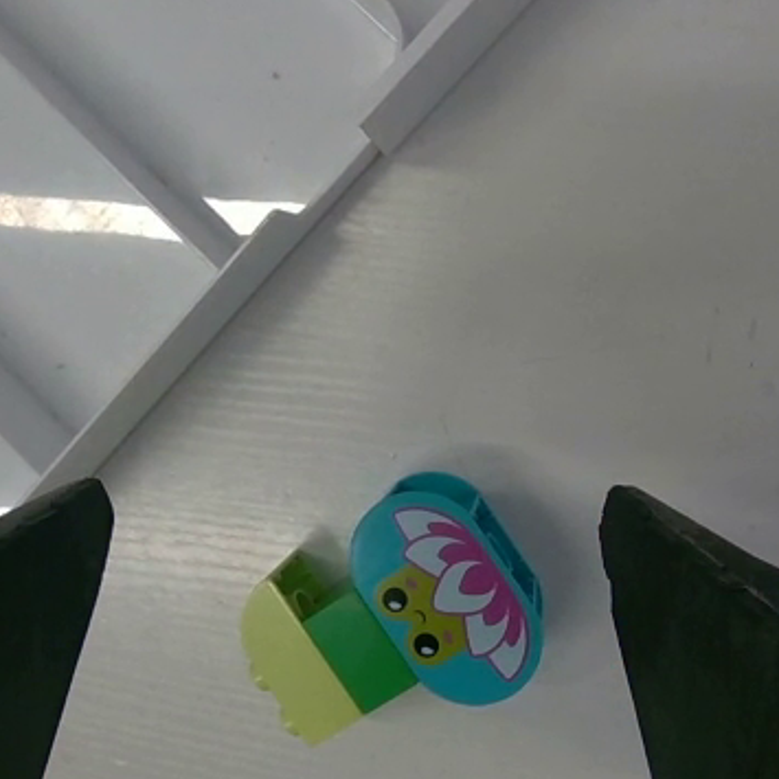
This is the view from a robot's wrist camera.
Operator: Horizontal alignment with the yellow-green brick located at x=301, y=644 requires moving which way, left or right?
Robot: Left
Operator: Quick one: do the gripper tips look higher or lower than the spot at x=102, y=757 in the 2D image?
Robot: Higher
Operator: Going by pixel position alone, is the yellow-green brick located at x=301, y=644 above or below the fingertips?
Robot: Below
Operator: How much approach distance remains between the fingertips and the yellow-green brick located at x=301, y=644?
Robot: Around 0.8 inches
